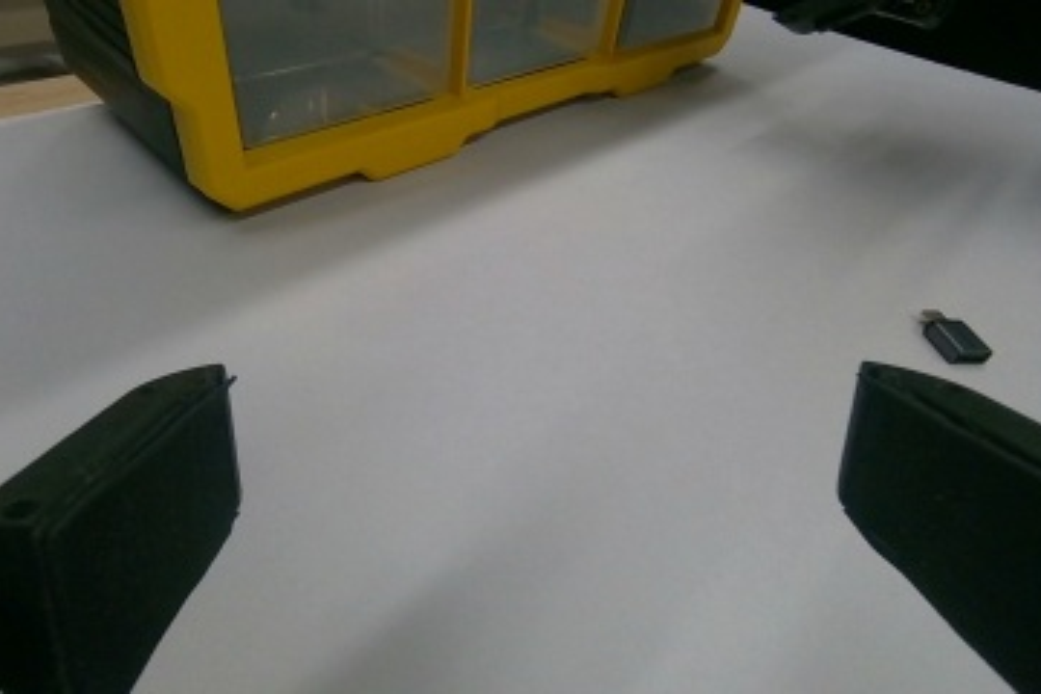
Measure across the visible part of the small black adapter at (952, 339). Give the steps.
Real size ~ 2.7 cm
Opposite edges: (923, 310), (977, 364)
Apparent size = sqrt((977 - 923)**2 + (364 - 310)**2) = 76 px
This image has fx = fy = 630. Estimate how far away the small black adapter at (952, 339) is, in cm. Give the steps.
Distance = focal length * real size / apparent size = 630 * 2.7 / 76 = 22.4 cm
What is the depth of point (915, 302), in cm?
25.8
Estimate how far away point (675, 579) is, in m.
0.158
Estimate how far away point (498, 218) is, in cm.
27.7
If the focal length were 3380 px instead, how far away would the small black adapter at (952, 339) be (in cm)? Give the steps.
Distance = focal length * real size / apparent size = 3380 * 2.7 / 76 = 120.1 cm
